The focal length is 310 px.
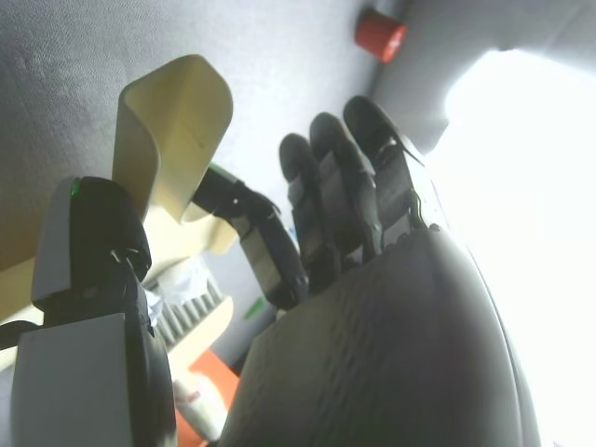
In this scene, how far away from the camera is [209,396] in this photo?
0.326 metres

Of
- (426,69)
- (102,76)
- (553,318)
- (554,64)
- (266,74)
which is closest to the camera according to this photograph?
(102,76)

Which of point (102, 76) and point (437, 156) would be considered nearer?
point (102, 76)

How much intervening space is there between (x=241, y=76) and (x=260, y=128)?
5.4 cm

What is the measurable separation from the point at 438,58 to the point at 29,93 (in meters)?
0.314

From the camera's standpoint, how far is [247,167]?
25.5 cm

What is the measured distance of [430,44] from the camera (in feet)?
0.953

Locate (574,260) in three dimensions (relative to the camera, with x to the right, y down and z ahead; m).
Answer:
(0.320, 0.028, 0.380)

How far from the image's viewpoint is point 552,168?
0.314m

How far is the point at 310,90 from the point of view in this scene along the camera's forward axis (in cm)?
25.6

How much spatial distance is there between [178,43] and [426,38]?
24.8cm

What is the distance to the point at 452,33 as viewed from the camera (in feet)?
0.900

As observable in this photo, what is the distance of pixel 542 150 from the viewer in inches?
12.03

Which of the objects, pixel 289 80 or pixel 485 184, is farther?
pixel 485 184

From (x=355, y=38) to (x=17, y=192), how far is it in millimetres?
250

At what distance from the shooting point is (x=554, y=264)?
400mm

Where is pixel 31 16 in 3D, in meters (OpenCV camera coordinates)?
(-0.087, -0.067, 0.088)

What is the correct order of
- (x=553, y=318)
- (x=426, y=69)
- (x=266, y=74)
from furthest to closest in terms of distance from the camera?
(x=553, y=318) → (x=426, y=69) → (x=266, y=74)

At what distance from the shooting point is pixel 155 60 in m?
0.131

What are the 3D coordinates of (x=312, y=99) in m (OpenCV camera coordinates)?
(-0.005, -0.121, 0.266)

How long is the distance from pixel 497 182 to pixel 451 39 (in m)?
0.167

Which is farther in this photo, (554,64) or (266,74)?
(554,64)

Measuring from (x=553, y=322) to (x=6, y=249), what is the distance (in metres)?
0.615
